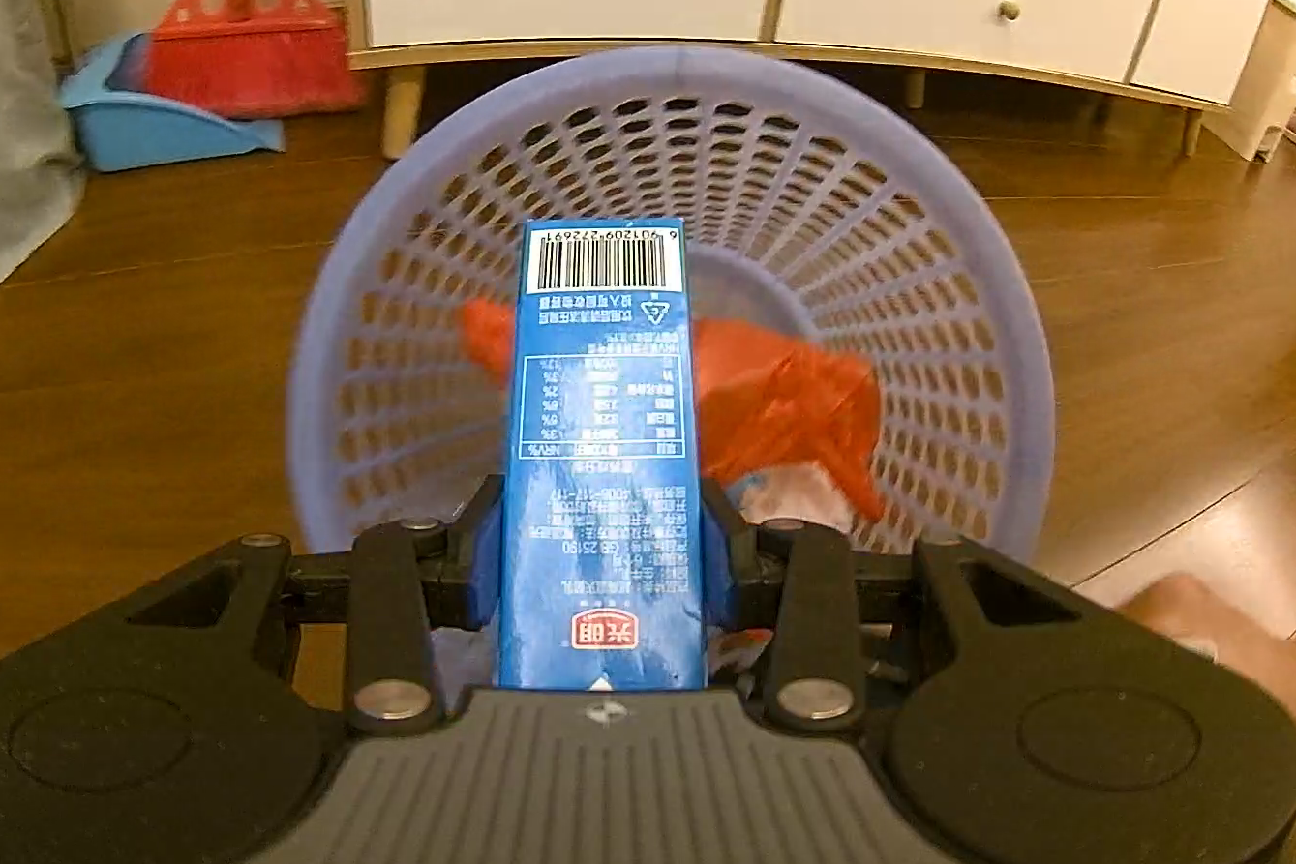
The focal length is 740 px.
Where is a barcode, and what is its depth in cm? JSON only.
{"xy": [572, 255], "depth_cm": 14.7}
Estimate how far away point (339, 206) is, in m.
0.608
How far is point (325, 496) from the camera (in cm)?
22.0
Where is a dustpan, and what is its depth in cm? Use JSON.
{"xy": [126, 129], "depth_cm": 60.5}
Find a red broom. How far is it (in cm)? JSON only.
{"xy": [244, 45], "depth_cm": 67.3}
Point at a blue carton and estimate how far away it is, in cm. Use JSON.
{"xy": [604, 570], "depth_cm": 11.9}
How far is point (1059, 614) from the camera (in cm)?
7.3
